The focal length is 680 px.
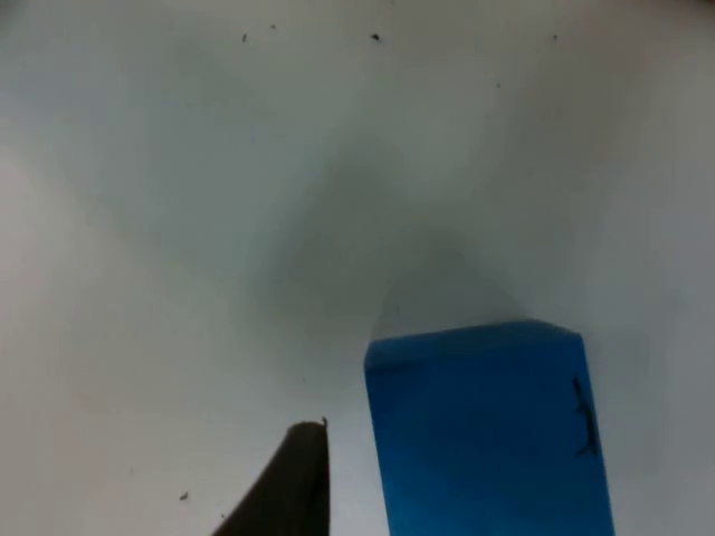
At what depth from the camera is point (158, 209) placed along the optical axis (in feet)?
0.659

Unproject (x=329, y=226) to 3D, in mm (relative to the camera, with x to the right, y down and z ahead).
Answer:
(-8, -18, 199)

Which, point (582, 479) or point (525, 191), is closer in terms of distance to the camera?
point (582, 479)

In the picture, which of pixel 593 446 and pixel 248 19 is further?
pixel 248 19

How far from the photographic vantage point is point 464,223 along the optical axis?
0.647ft

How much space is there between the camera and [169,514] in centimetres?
20.1

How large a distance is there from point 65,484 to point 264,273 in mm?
85

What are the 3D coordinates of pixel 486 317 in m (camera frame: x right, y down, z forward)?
(0.038, 0.009, 0.197)

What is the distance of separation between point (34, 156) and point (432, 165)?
0.117 meters

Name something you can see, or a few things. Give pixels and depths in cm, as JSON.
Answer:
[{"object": "blue cube", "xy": [486, 431], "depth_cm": 14.8}]

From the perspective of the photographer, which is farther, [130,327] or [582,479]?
[130,327]

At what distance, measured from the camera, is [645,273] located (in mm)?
195

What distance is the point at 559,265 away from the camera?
0.644 feet

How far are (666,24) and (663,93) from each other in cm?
2.0

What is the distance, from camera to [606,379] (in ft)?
0.642

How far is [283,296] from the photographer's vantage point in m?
0.199

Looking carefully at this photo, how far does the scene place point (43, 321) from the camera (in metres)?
0.202

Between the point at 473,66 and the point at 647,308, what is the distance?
8.5cm
